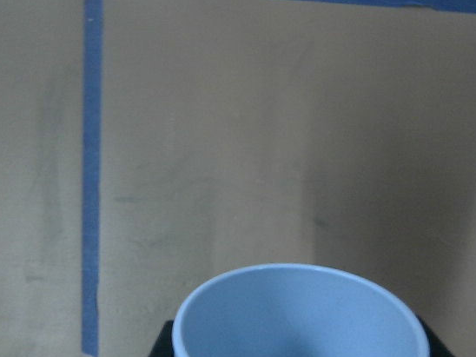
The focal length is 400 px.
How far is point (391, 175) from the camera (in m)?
0.227
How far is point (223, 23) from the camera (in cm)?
21.6
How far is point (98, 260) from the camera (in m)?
0.232
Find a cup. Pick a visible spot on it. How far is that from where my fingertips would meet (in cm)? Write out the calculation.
Where the fingertips would meet: at (290, 332), depth ≈ 16.0 cm
Cup: at (269, 328), depth ≈ 16.7 cm
Forward = object depth - fingertip depth = 16.7 - 16.0 = 0.7 cm
Right of the fingertips ≈ -0.8 cm
Down from the fingertips ≈ 0.1 cm
Total distance = √(forward² + right² + down²) = √(0.7² + (-0.8)² + 0.1²) = 1.1 cm
